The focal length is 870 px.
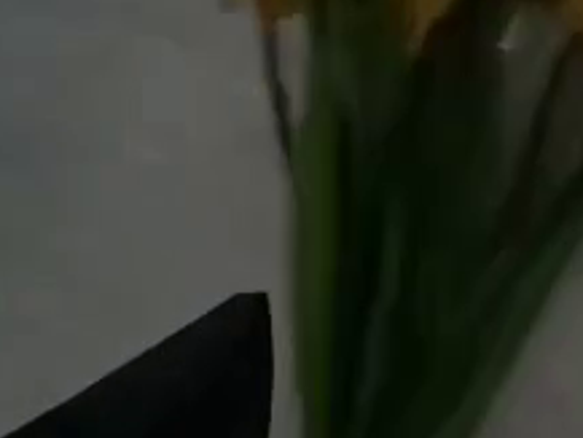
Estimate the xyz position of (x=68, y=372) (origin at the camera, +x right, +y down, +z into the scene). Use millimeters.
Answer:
(-50, 35, 210)

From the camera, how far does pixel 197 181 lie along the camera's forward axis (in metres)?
0.18

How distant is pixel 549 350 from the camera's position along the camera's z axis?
0.16 meters

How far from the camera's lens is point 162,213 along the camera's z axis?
0.19m

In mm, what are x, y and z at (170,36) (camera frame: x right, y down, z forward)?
(-24, -37, 176)

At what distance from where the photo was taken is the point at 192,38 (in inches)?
6.85

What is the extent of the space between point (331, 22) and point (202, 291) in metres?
0.07

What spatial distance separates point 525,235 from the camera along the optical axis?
0.469 feet

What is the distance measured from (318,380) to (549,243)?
4.8cm

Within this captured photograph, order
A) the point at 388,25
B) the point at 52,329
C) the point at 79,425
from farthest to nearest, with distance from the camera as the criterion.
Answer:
the point at 52,329
the point at 388,25
the point at 79,425

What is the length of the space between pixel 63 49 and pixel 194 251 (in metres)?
0.05

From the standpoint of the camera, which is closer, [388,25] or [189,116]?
[388,25]

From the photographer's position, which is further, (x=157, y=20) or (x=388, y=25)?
(x=157, y=20)

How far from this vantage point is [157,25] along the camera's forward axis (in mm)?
177

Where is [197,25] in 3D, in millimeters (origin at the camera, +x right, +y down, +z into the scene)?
(-18, -38, 173)

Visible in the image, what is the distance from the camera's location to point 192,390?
7.8 cm

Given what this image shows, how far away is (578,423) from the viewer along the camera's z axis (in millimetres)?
158

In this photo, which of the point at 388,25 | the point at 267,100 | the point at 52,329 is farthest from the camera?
the point at 52,329

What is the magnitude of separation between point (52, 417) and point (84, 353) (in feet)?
0.44

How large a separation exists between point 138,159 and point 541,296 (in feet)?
0.29

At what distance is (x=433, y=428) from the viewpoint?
0.15 meters

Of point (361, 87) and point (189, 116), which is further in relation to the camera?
point (189, 116)
